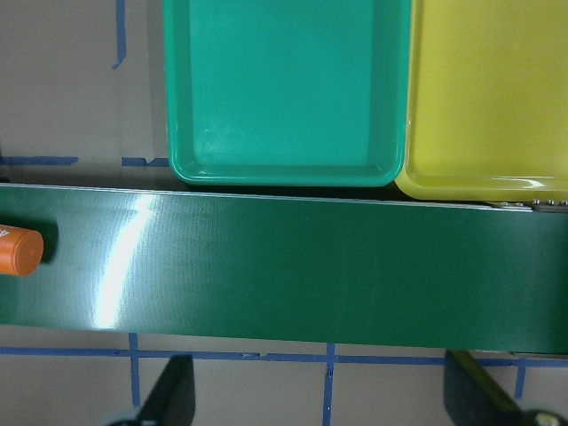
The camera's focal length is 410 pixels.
The horizontal offset in the image from the tool tip to the orange cylinder is 26 centimetres left.
The orange cylinder lies ahead of the gripper tips, along the gripper axis, by 23 centimetres.
